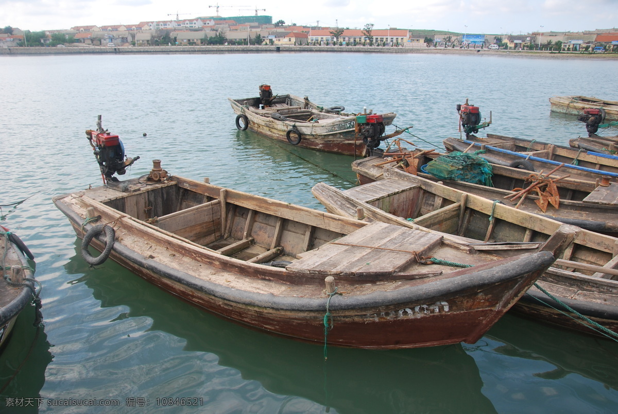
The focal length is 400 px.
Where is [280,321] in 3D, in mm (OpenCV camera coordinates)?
(-350, 1407, 4957)

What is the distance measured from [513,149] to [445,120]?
1120 cm

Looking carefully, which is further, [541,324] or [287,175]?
[287,175]

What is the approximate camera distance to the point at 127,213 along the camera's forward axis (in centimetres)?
795

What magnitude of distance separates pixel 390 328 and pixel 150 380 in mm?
3058

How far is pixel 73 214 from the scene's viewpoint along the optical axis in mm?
7344

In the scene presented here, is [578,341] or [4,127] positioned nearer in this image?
[578,341]

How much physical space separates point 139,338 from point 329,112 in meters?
14.7

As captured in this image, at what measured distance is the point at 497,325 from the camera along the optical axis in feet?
19.2

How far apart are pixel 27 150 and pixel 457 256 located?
1805 centimetres

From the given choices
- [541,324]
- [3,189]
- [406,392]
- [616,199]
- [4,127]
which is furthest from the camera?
[4,127]

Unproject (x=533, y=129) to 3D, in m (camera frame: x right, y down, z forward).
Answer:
(11.85, -4.11, 21.39)

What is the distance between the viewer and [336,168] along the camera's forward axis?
1462 centimetres

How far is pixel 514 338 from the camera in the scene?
5645 millimetres

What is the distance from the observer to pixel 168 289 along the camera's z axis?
631 centimetres

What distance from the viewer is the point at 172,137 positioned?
19.4 metres

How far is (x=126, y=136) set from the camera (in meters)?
19.7

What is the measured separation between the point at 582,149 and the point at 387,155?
17.9 feet

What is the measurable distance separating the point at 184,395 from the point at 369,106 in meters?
26.2

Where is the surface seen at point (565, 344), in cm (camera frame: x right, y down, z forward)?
(343, 185, 542)

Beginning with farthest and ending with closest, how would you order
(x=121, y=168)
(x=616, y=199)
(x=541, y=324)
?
(x=121, y=168)
(x=616, y=199)
(x=541, y=324)

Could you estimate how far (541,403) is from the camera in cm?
455
